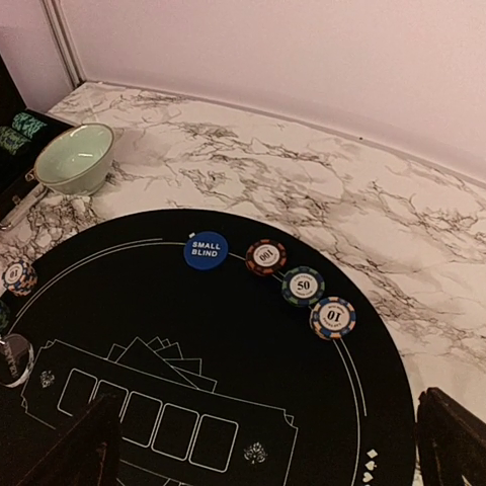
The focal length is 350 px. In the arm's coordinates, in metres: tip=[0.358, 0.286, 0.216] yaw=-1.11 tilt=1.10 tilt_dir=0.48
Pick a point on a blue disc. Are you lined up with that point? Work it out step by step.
Blue disc: pixel (206, 248)
Where the gripper would land if it went straight down: (274, 449)
Offset right in the picture ≈ -0.071 m
Offset up in the picture ≈ 0.204 m
Picture right, in the arm's axes = (cos(yaw), sin(yaw)) = (cos(-1.11), sin(-1.11)) = (0.445, -0.896)
Picture up, in the arm's axes = (-sin(yaw), cos(yaw)) = (0.896, 0.445)
Move = offset right × picture right + offset up × picture up = -0.071 × (0.445, -0.896) + 0.204 × (0.896, 0.445) = (0.151, 0.154) m
New position = tip + move = (0.358, 0.286) + (0.151, 0.154) = (0.509, 0.440) m
Distance to move = √(0.151² + 0.154²) = 0.216 m
Lined up (within 0.02 m)? 0.216 ≥ 0.02, so no
